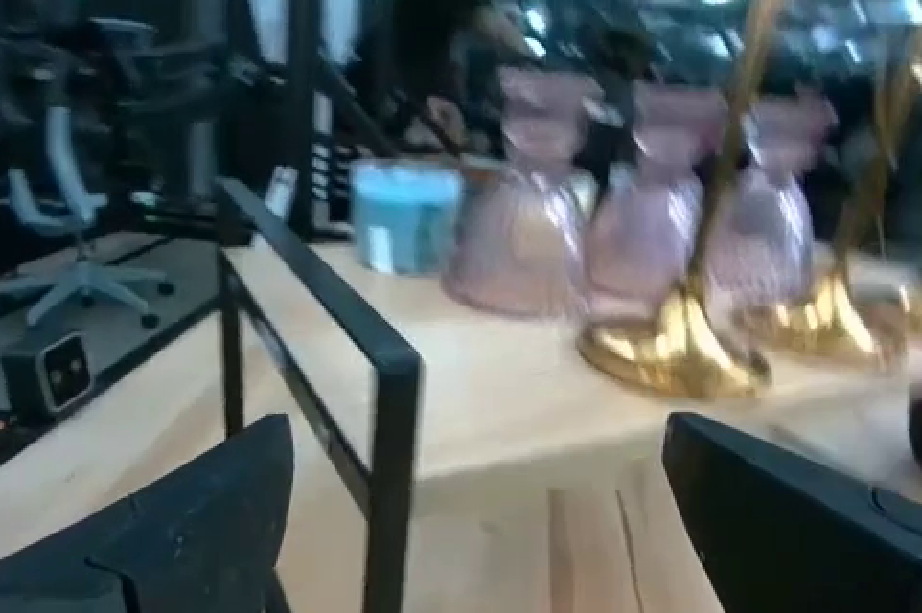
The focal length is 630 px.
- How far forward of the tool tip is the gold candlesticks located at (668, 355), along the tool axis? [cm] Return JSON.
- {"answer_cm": 9.8}
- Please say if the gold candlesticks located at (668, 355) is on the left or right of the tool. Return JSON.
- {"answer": "right"}
